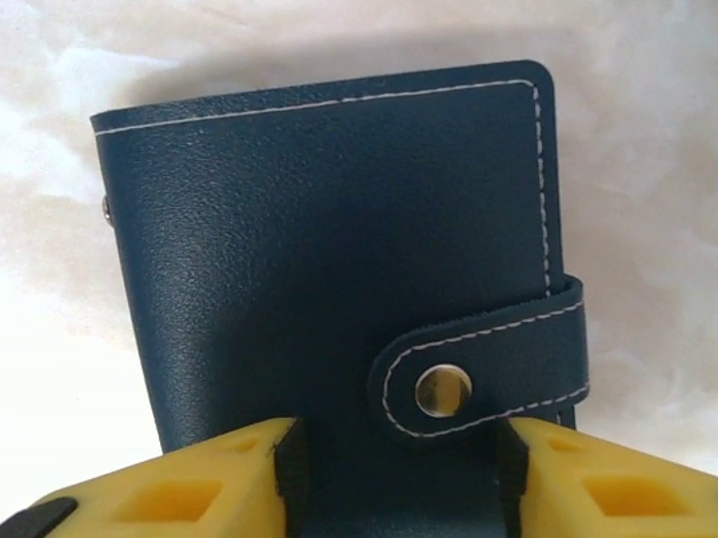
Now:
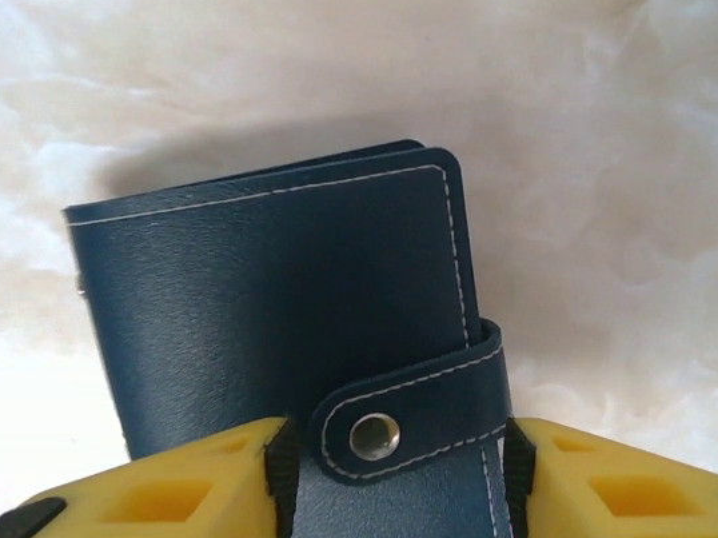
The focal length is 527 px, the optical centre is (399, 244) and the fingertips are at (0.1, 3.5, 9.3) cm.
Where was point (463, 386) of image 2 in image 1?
[542, 340]
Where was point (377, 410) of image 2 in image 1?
[447, 360]
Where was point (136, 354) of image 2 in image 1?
[171, 288]
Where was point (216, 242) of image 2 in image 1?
[273, 157]
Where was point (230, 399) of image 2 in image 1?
[278, 344]
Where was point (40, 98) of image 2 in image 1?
out of view
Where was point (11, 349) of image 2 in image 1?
[14, 288]
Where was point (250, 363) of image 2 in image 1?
[304, 301]
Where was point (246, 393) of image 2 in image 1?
[298, 336]
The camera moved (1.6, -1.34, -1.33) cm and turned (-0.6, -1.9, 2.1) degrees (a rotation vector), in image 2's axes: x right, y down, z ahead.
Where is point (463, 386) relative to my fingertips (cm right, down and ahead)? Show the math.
Same point in image 1: (542, 340)
Lens distortion: small
With the camera's turn undone = (542, 340) rotated by (0.6, 1.9, -2.1) degrees = (564, 330)
Parallax in x = 564 - 463 = 101 px
Pixels from centre = 564 - 399 = 165 px
Depth = (focal length × move right - pixels from centre × move ahead) / parallax = (527 × 1.6 - 165 × (-1.33)) / 101 = (843.2 - (-219.45)) / 101 = 1062.65 / 101 = 10.5 cm
Right of the camera = (x - centre x) × depth / focal length = (463 - 399) × 10.5 / 527 = 1.3 cm
Down from the camera = (y - centre y) × depth / focal length = (386 - 244) × 10.5 / 527 = 2.8 cm
Offset = (right, down, depth) - fingertips = (1.3, 2.8, 10.5) - (0.1, 3.5, 9.3) = (1.2, -0.7, 1.2) cm
Between the fingers? maybe
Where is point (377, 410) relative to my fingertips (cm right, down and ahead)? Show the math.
Same point in image 1: (447, 360)
Lens distortion: small
With the camera's turn undone = (447, 360) rotated by (0.6, 1.9, -2.1) degrees = (469, 352)
Parallax in x = 469 - 377 = 92 px
Pixels from centre = 469 - 399 = 70 px
Depth = (focal length × move right - pixels from centre × move ahead) / parallax = (527 × 1.6 - 70 × (-1.33)) / 92 = (843.2 - (-93.1)) / 92 = 936.3 / 92 = 10.2 cm
Right of the camera = (x - centre x) × depth / focal length = (377 - 399) × 10.2 / 527 = -0.4 cm
Down from the camera = (y - centre y) × depth / focal length = (410 - 244) × 10.2 / 527 = 3.2 cm
Offset = (right, down, depth) - fingertips = (-0.4, 3.2, 10.2) - (0.1, 3.5, 9.3) = (-0.5, -0.3, 0.9) cm
Between the fingers? maybe
